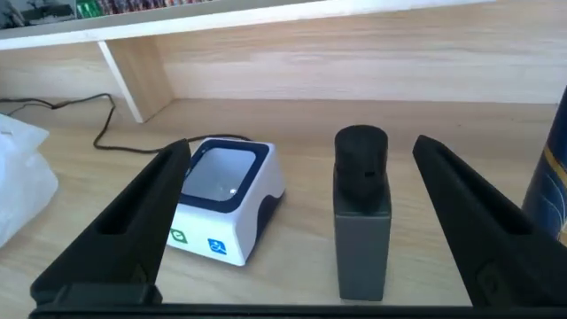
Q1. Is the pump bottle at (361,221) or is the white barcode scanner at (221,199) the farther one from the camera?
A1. The white barcode scanner.

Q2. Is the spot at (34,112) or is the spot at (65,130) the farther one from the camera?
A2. The spot at (34,112).

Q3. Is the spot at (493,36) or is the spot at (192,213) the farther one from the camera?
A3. The spot at (493,36).

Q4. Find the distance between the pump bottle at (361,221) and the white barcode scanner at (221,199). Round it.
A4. Roughly 14 cm.

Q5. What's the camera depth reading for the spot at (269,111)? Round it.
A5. Roughly 51 cm.

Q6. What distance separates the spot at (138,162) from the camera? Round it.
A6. Roughly 45 cm.

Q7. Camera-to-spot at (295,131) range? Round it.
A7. Roughly 45 cm.

